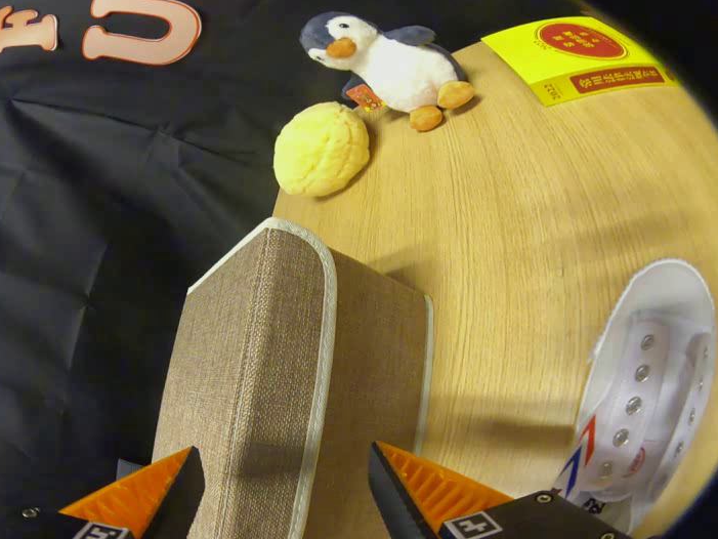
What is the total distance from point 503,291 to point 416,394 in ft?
0.395

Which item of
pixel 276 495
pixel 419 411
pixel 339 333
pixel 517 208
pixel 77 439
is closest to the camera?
pixel 276 495

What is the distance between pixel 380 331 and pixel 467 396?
0.101 meters

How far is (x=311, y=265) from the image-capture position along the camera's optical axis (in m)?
0.203

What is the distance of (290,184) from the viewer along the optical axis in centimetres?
48.9

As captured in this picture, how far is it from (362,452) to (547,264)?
0.214 meters

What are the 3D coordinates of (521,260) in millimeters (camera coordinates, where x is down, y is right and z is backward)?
(-13, 140, -264)

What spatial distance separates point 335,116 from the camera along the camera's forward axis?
0.439 meters

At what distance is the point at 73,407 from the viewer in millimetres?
575

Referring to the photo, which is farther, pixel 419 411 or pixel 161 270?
pixel 161 270

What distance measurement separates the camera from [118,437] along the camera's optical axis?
636 millimetres

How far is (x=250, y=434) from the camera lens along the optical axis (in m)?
0.140

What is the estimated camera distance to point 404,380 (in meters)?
0.241

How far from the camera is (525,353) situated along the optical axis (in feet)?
0.752

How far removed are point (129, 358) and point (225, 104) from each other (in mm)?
865

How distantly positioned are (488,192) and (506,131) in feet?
0.308

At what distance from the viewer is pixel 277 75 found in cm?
67.8

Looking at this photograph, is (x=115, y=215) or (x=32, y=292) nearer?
(x=32, y=292)

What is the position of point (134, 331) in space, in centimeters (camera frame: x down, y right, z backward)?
(18.1, -60.4, -75.1)

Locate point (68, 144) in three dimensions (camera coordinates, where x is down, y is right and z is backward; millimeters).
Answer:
(-501, -837, -681)

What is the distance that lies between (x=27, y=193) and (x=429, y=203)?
3.425 feet

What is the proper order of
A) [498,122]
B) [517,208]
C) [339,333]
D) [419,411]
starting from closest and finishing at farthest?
1. [339,333]
2. [419,411]
3. [517,208]
4. [498,122]

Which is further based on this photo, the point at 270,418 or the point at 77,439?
the point at 77,439
